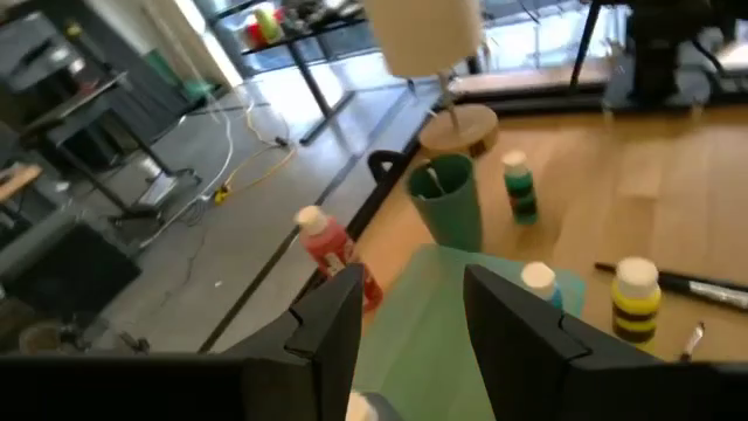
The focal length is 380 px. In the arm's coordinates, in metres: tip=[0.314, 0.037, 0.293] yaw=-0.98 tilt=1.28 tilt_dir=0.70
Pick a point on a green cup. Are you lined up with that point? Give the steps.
Green cup: pixel (448, 208)
Where the gripper would land if it went straight down: below the image
Gap right in the image ≈ 0.008 m
Gap up in the image ≈ 0.265 m
Image right, in the arm's axes = (cos(yaw), sin(yaw)) = (cos(-0.98), sin(-0.98)) = (0.557, -0.830)
Image up, in the arm's axes = (-sin(yaw), cos(yaw)) = (0.830, 0.557)
Move = gap right × image right + gap up × image up = 0.008 × (0.557, -0.830) + 0.265 × (0.830, 0.557) = (0.224, 0.141) m
Goal = tip + move = (0.314, 0.037) + (0.224, 0.141) = (0.538, 0.178) m
Distance to move = √(0.224² + 0.141²) = 0.265 m
Lined up (within 0.02 m)? 0.265 ≥ 0.02, so no
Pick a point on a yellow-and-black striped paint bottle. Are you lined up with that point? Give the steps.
Yellow-and-black striped paint bottle: pixel (637, 296)
Where the gripper would land if it went straight down: below the image
Gap right in the image ≈ 0.138 m
Gap up in the image ≈ 0.124 m
Image right, in the arm's axes = (cos(yaw), sin(yaw)) = (cos(-0.98), sin(-0.98)) = (0.557, -0.830)
Image up, in the arm's axes = (-sin(yaw), cos(yaw)) = (0.830, 0.557)
Move = gap right × image right + gap up × image up = 0.138 × (0.557, -0.830) + 0.124 × (0.830, 0.557) = (0.180, -0.045) m
Goal = tip + move = (0.314, 0.037) + (0.180, -0.045) = (0.494, -0.008) m
Distance to move = √(0.180² + (-0.045)²) = 0.186 m
Lined up (within 0.02 m)? 0.186 ≥ 0.02, so no
